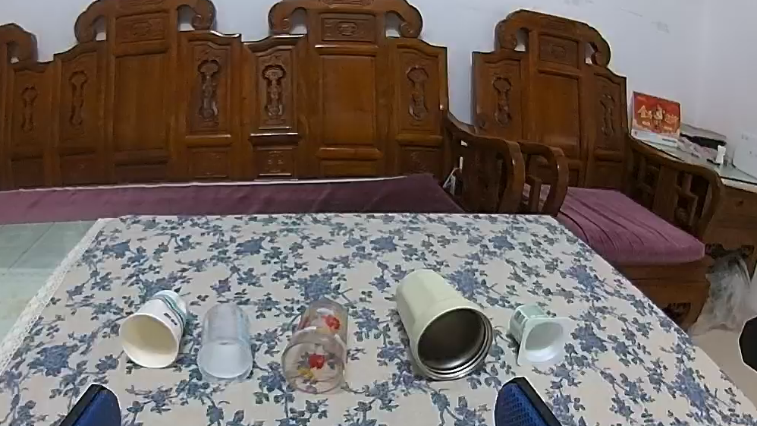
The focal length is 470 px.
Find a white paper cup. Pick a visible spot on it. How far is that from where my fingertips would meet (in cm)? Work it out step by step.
Where the fingertips would meet: at (308, 375), depth ~ 13.1 cm
White paper cup: at (152, 332), depth ~ 49.2 cm
Ahead = object depth - fingertip depth = 49.2 - 13.1 = 36.1 cm
Right of the fingertips ~ -17.5 cm
Down from the fingertips ~ 5.3 cm
Total distance = sqrt(ahead**2 + right**2 + down**2) = sqrt(36.1**2 + (-17.5)**2 + 5.3**2) = 40.5 cm
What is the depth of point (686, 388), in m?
0.435
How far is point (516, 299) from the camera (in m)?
0.646
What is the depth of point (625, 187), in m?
1.534
